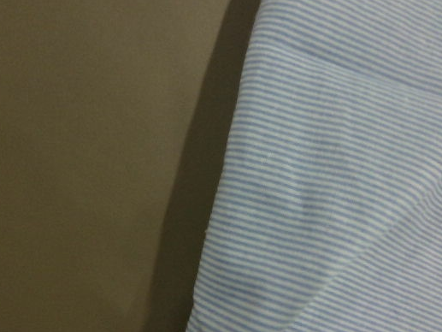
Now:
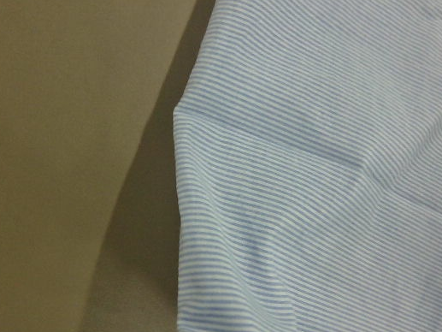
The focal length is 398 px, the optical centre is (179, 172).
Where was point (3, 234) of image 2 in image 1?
[49, 202]
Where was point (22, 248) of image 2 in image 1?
[72, 218]
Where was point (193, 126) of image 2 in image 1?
[271, 60]
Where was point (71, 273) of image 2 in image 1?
[129, 247]
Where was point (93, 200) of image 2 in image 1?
[151, 160]
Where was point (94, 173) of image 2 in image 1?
[150, 127]
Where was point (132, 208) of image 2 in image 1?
[197, 168]
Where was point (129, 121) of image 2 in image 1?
[188, 63]
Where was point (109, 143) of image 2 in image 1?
[165, 91]
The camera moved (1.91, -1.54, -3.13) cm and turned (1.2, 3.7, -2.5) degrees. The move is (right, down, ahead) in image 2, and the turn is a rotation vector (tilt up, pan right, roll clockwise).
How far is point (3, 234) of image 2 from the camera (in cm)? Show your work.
Match in image 1: (49, 202)
Lens distortion: small
Without the rotation = (49, 202) rotated by (-1.2, -3.7, 2.5) degrees = (18, 205)
Shift in y = 205 − 234 = -29 px
Pixels from centre = 205 − 172 = 33 px
Depth = (focal length × move down − pixels from centre × move ahead) ÷ shift = (398 × (-1.54) − 33 × (-3.13)) ÷ (-29) = (-612.92 − (-103.29)) ÷ (-29) = -509.63 ÷ (-29) = 17.6 cm
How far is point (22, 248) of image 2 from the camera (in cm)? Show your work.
Match in image 1: (72, 218)
Lens distortion: small
Without the rotation = (72, 218) rotated by (-1.2, -3.7, 2.5) degrees = (41, 222)
Shift in y = 222 − 248 = -26 px
Pixels from centre = 222 − 172 = 50 px
Depth = (focal length × move down − pixels from centre × move ahead) ÷ shift = (398 × (-1.54) − 50 × (-3.13)) ÷ (-26) = (-612.92 − (-156.5)) ÷ (-26) = -456.42 ÷ (-26) = 17.6 cm
